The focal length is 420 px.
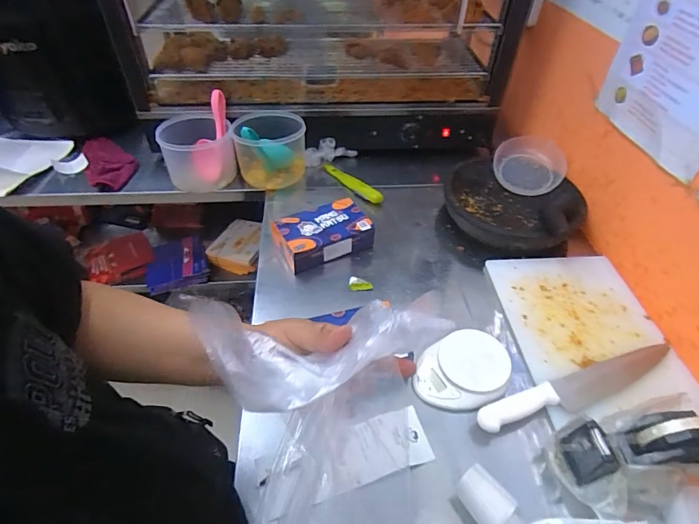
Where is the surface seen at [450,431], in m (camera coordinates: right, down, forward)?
(0.147, 0.248, 0.613)

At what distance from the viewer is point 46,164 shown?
1057 millimetres

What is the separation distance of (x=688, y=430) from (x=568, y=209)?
479 mm

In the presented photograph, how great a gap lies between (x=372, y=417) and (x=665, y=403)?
0.389m

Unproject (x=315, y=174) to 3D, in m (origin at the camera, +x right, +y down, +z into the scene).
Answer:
(-0.090, -0.230, 1.098)

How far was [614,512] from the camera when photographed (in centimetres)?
50.2

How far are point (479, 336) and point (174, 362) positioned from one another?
463 mm

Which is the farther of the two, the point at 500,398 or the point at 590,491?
the point at 500,398

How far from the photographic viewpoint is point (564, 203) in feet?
2.866

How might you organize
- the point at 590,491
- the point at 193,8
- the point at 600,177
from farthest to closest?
1. the point at 193,8
2. the point at 600,177
3. the point at 590,491

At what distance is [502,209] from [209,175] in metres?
0.679

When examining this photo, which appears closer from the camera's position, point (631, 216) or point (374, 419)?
point (374, 419)

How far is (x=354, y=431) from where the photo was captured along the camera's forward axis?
1.907ft

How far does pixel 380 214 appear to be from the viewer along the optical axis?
0.971 metres

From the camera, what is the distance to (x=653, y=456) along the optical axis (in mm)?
515

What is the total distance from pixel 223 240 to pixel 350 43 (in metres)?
0.673

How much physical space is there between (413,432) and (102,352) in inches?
16.08

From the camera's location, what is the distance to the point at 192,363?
0.415 m

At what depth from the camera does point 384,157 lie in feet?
3.630

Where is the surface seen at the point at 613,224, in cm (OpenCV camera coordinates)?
(51.6, -7.4, 81.9)

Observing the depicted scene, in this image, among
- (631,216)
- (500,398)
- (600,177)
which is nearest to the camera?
(500,398)

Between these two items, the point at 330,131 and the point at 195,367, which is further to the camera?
the point at 330,131

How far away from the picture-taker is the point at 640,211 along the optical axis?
2.474 feet
